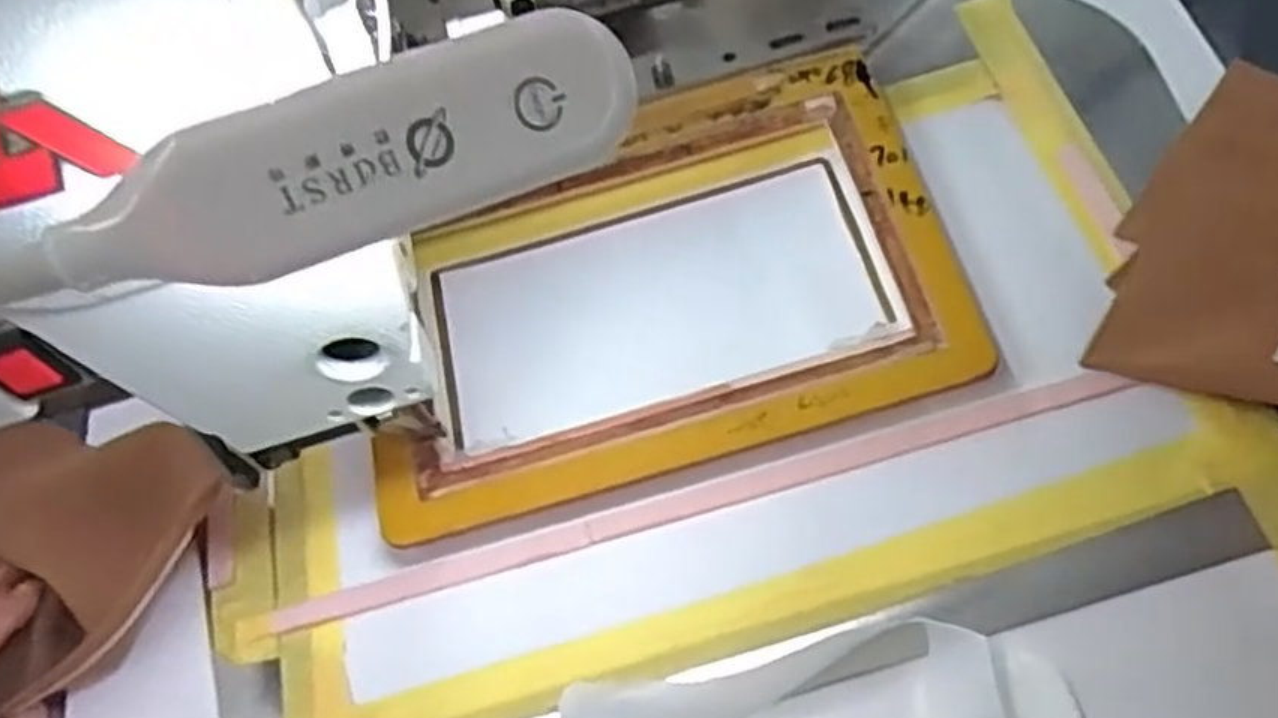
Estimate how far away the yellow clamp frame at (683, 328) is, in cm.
37.5
